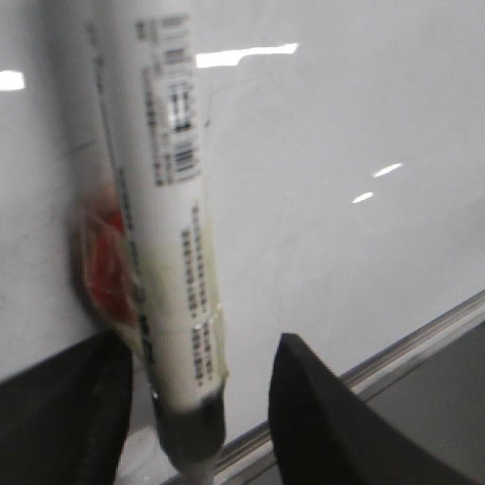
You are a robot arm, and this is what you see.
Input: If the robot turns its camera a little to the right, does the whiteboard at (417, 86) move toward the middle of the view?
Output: yes
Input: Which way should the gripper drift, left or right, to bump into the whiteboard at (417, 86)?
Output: right
